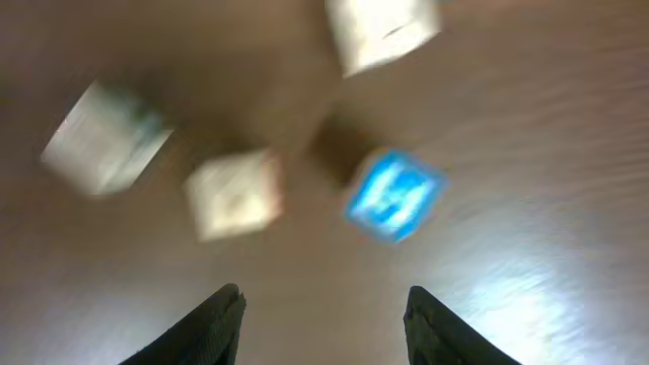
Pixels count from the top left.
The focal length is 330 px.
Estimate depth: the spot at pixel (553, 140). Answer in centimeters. roughly 17.4 cm
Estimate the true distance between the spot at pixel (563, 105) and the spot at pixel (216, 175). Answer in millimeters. roughly 179 mm
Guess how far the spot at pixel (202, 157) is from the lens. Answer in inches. roughly 6.9 in
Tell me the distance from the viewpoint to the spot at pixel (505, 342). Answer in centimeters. roughly 19.2 cm
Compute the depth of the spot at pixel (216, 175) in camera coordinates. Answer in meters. roughly 0.146 m
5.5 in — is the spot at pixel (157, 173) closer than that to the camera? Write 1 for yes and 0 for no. 0
